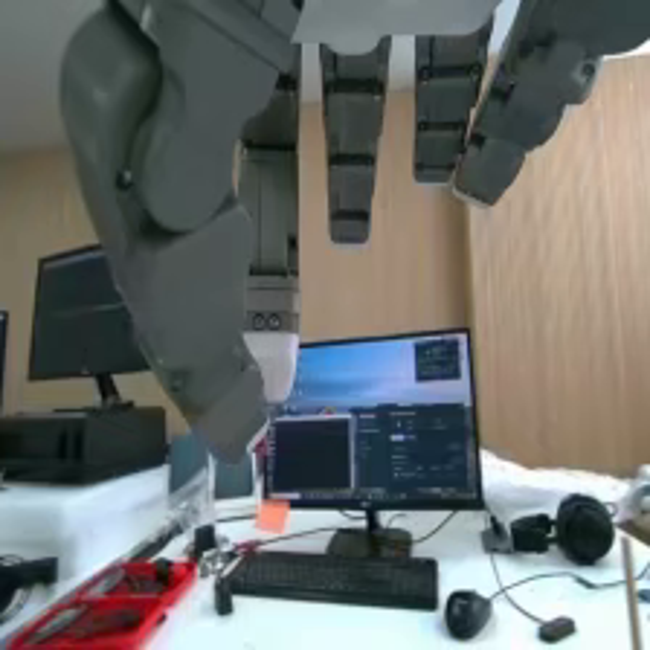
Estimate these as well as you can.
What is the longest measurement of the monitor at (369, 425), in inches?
20.9 in

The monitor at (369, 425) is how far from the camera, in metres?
1.008 m

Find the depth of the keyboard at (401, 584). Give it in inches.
30.3 in

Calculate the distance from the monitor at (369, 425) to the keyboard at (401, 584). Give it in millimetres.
307 mm

